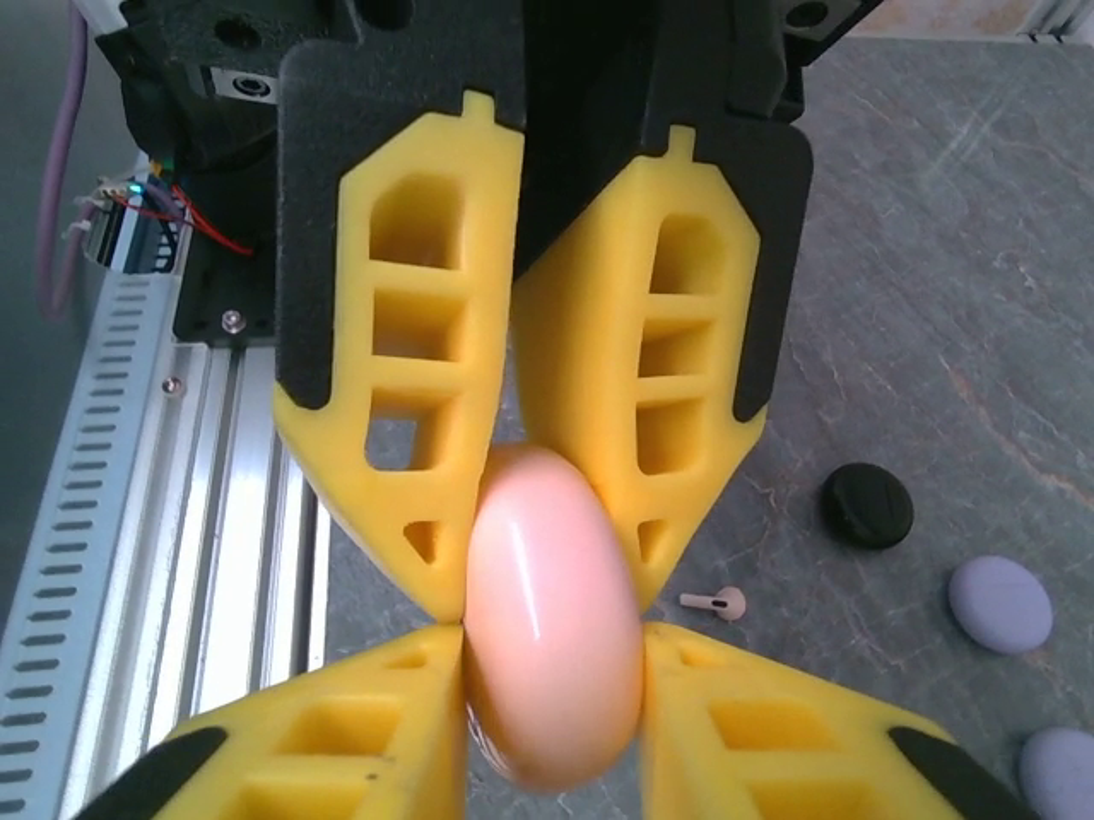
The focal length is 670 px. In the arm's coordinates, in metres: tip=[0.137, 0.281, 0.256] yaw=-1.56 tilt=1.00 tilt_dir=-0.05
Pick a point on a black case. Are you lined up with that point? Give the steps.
Black case: pixel (865, 506)
Going straight down, the gripper lands at: (556, 655)
Error right in the picture ≈ 0.190 m
Error up in the picture ≈ 0.119 m
Picture right, in the arm's axes = (cos(yaw), sin(yaw)) = (cos(-1.56), sin(-1.56)) = (0.011, -1.000)
Picture up, in the arm's axes = (-sin(yaw), cos(yaw)) = (1.000, 0.011)
Move = error right * picture right + error up * picture up = 0.190 * (0.011, -1.000) + 0.119 * (1.000, 0.011) = (0.121, -0.189) m
New position = tip + move = (0.137, 0.281) + (0.121, -0.189) = (0.258, 0.092) m
Distance to move = sqrt(0.121^2 + (-0.189)^2) = 0.224 m
Lined up (within 0.02 m)? 0.224 >= 0.02, so no
